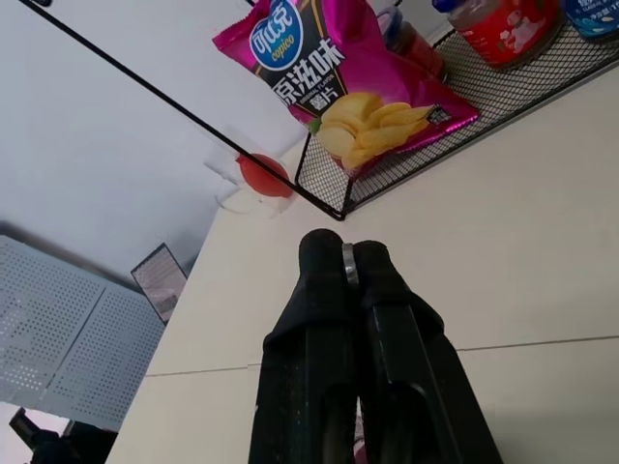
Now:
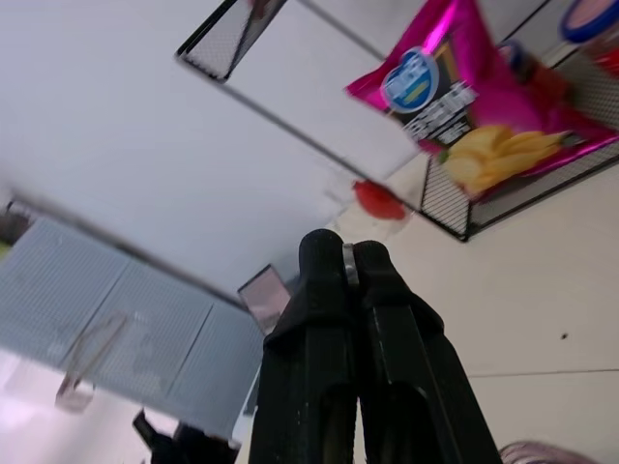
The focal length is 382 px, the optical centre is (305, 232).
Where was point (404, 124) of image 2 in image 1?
[273, 84]
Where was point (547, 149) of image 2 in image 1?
[417, 123]
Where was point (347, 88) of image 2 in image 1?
[215, 40]
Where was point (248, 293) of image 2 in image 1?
[142, 274]
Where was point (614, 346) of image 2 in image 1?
[455, 328]
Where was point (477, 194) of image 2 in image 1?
[353, 170]
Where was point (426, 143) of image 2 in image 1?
[297, 109]
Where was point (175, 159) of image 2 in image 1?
[45, 120]
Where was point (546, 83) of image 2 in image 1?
[423, 57]
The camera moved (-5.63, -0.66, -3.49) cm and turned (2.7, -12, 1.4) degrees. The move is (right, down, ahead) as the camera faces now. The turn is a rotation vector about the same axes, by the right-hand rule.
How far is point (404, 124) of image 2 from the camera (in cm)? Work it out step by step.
Same point in image 1: (273, 84)
Lens distortion: small
Without the rotation = (273, 84) rotated by (-2.7, 12, -1.4) degrees = (350, 104)
Shift in x = 350 - 404 = -54 px
Pixels from centre = 350 - 305 = 45 px
Depth = (focal length * move right - pixels from centre * move ahead) / shift = (382 * (-5.63) - 45 * (-3.49)) / (-54) = (-2150.66 - (-157.05)) / (-54) = -1993.61 / (-54) = 36.9 cm
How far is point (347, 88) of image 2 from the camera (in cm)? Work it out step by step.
Same point in image 1: (215, 40)
Lens distortion: small
Without the rotation = (215, 40) rotated by (-2.7, 12, -1.4) degrees = (293, 68)
Shift in x = 293 - 347 = -54 px
Pixels from centre = 293 - 305 = -12 px
Depth = (focal length * move right - pixels from centre * move ahead) / shift = (382 * (-5.63) - (-12) * (-3.49)) / (-54) = (-2150.66 - 41.88) / (-54) = -2192.54 / (-54) = 40.6 cm
